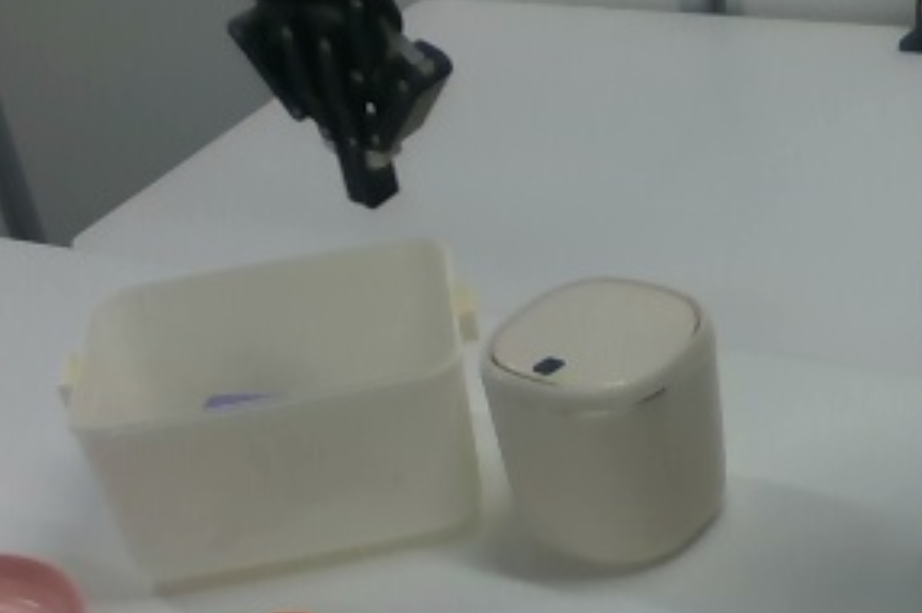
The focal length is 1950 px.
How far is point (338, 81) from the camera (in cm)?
92.7
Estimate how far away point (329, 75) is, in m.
0.93
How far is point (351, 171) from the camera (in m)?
0.98
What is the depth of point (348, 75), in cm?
92.6
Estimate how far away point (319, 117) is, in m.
0.96
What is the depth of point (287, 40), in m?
0.93
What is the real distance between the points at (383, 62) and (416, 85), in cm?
3.4
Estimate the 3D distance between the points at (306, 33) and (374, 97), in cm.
4.4
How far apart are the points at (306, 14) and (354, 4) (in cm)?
3.6
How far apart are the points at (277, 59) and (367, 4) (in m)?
0.09
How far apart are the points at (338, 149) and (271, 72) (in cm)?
5.0
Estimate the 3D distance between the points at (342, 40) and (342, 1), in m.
0.02
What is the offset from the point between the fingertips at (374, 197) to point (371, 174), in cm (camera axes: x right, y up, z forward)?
0.2, 0.8, -2.2
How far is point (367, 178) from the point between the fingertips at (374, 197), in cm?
2.4
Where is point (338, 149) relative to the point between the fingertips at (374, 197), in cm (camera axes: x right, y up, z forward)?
-1.4, 2.1, -2.5
